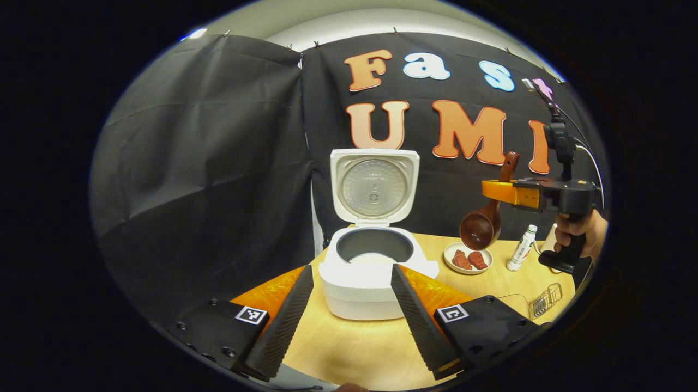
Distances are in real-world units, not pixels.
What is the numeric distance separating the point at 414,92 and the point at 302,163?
2.555 ft

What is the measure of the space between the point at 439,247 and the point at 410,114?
695mm

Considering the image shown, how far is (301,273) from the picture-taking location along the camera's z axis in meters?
0.126

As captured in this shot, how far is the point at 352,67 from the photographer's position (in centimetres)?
73.5

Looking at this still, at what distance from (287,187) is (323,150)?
33.4cm

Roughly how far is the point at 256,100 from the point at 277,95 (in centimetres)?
16.4

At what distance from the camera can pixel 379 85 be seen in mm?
714

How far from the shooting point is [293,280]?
0.373 ft

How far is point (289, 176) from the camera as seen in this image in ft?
3.059

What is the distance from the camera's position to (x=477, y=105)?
0.506 meters

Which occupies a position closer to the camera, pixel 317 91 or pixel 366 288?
pixel 366 288

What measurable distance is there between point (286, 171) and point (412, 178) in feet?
2.253

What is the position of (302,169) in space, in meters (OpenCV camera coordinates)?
(-0.276, -0.198, 1.035)

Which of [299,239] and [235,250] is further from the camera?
[299,239]

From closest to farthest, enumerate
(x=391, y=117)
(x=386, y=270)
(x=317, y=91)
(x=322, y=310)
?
(x=386, y=270) < (x=322, y=310) < (x=391, y=117) < (x=317, y=91)

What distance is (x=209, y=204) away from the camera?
0.506 m

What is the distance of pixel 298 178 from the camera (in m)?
1.008

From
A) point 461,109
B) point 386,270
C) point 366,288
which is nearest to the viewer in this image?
point 366,288

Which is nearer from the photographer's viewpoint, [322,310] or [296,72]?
[322,310]

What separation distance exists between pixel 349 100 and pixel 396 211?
0.742 metres

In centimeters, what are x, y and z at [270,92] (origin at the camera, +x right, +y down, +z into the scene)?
(-40.8, -63.5, 69.6)

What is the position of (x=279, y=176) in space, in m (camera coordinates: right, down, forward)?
(-0.359, -0.130, 0.860)

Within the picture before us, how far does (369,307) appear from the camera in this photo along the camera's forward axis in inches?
11.31
